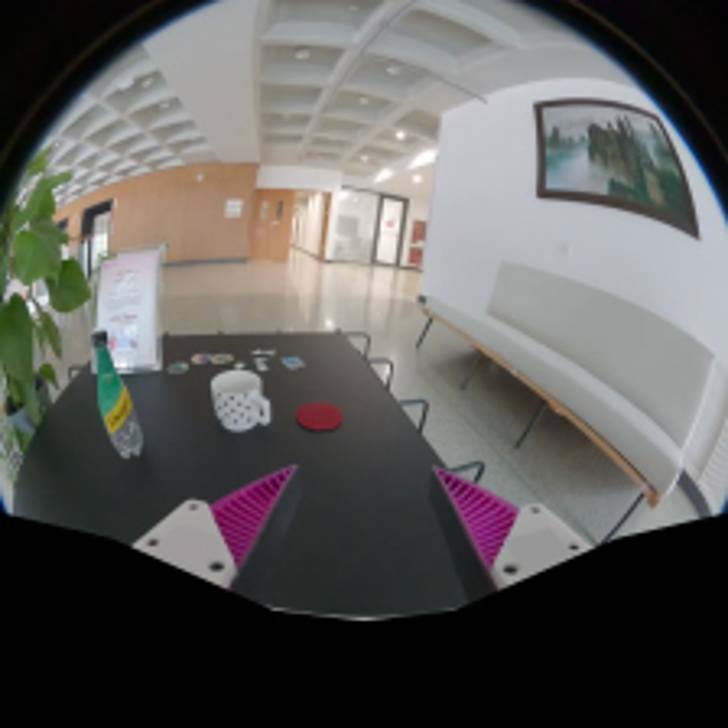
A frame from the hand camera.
### For this image, determine the depth of the dark table at [342, 489].
1.3 feet

### Quick one: the white sign holder at [131, 303] nearer the lens than the point at [303, 326]? (Y/N)
Y

### What depth does the camera see the point at [456, 339] at?
8.4 feet

